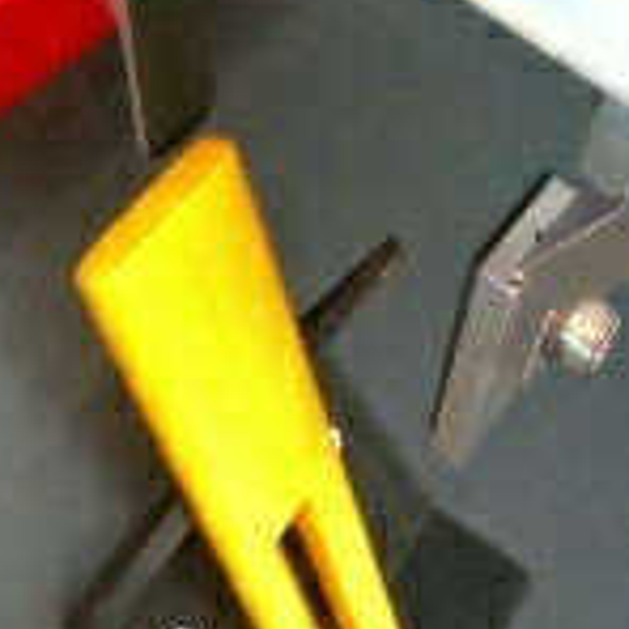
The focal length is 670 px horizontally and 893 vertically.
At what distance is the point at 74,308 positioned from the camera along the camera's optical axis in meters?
0.227

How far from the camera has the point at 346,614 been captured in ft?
0.683

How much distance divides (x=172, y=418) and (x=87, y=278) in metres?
0.031

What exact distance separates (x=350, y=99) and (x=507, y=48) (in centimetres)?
9.0

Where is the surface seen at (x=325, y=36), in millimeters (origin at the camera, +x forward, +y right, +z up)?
(288, 4, 88)

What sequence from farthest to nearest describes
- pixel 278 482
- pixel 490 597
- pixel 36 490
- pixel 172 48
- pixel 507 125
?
pixel 507 125, pixel 490 597, pixel 36 490, pixel 278 482, pixel 172 48

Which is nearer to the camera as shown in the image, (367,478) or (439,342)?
(367,478)

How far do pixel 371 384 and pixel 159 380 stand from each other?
0.137m

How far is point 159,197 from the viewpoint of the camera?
0.458ft

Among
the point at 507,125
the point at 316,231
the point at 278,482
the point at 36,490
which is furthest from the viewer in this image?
the point at 507,125

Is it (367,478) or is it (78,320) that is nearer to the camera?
(78,320)

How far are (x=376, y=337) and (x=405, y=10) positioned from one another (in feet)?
0.383

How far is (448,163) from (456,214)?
0.018 meters

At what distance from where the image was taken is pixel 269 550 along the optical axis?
0.174 meters

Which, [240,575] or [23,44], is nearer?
[240,575]

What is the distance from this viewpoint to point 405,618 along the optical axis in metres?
0.235

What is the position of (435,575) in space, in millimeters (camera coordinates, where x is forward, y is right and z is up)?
(242, 44, -72)

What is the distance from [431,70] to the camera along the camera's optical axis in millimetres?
307

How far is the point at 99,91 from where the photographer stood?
0.245m

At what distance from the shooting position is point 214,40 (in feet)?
0.878

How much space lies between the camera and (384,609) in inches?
8.58

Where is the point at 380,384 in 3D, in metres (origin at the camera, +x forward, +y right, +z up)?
(0.267, 0.026, -0.021)

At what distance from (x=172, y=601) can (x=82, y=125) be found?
0.131m
